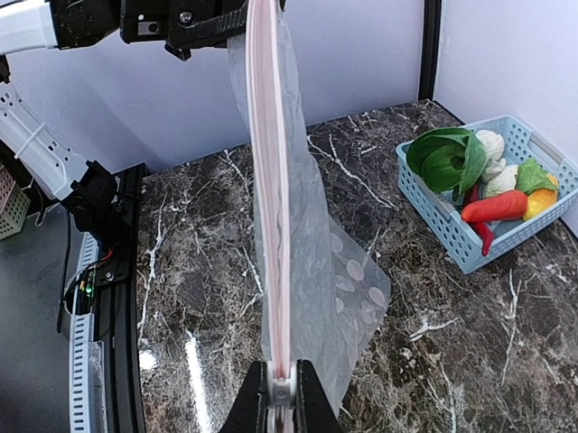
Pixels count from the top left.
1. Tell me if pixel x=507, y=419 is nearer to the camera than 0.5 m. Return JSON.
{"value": true}
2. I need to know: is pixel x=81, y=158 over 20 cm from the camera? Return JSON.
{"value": true}
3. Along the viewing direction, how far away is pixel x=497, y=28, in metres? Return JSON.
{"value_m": 0.410}
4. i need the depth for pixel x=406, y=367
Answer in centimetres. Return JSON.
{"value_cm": 30.7}
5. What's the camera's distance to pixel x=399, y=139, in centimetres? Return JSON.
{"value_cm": 57.5}
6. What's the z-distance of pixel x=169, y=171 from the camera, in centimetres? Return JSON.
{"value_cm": 61.4}
